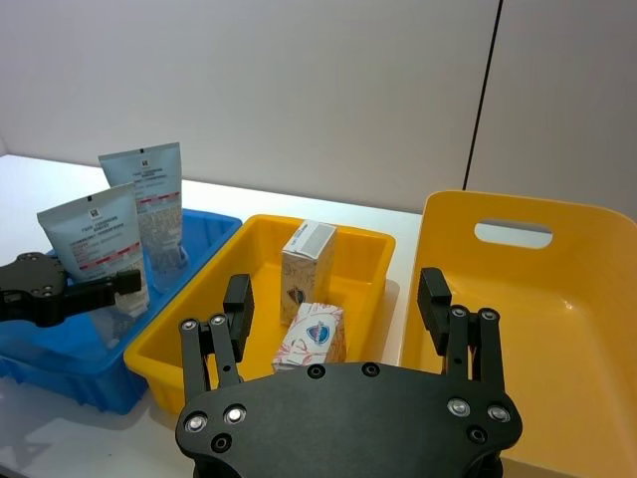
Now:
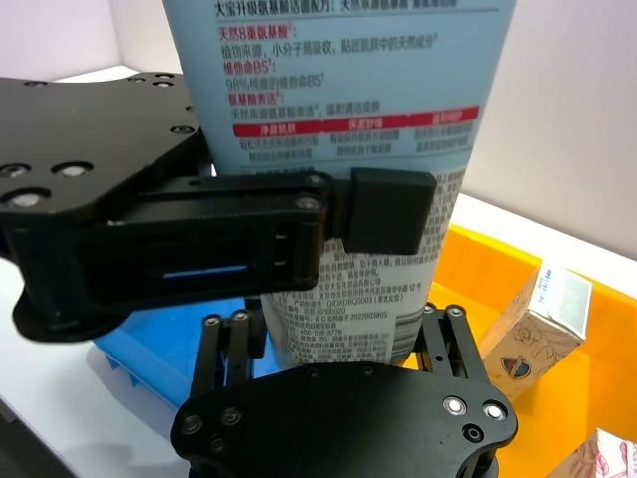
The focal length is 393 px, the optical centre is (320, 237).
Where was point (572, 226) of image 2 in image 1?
[374, 202]
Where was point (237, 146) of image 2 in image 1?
moved
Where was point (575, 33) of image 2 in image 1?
[320, 68]
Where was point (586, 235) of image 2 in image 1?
[385, 206]
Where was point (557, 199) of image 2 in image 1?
[357, 184]
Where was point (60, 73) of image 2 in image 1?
out of view
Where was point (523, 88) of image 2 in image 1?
[305, 110]
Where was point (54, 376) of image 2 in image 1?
out of view
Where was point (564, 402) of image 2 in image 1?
[349, 316]
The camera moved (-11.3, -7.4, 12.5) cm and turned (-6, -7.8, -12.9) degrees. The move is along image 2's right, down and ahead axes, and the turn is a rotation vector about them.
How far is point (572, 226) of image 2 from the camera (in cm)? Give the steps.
In image 1: (374, 202)
Lens distortion: small
Corrected for the turn = (374, 202) rotated by (6, 7.8, 12.9) degrees = (442, 178)
Shift in x = 442 - 572 = -130 px
Pixels from centre = 442 - 320 = 122 px
Depth = (focal length · move right - pixels from centre · move ahead) / shift = (393 · (-11.3) - 122 · 12.5) / (-130) = (-4440.9 - 1525) / (-130) = -5965.9 / (-130) = 45.9 cm
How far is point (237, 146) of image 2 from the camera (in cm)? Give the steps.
In image 1: it moved, so can't triangulate
Estimated depth ≈ 8.0 cm
